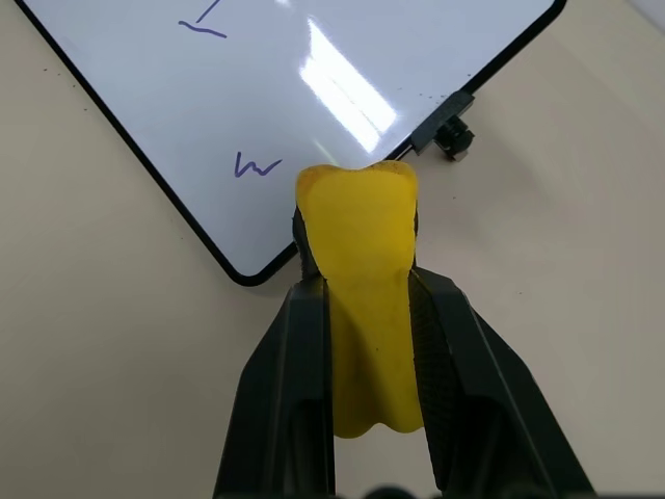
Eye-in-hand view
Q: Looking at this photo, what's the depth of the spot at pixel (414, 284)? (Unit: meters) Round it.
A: 0.09 meters
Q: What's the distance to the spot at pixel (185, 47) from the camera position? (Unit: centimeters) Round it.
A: 22 centimeters
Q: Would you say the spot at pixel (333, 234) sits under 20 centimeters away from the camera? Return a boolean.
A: true
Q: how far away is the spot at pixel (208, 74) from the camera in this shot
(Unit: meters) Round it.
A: 0.22 meters
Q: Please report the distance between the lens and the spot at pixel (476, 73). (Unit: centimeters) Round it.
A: 19 centimeters
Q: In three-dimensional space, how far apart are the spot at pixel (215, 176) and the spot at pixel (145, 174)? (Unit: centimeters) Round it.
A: 4 centimeters
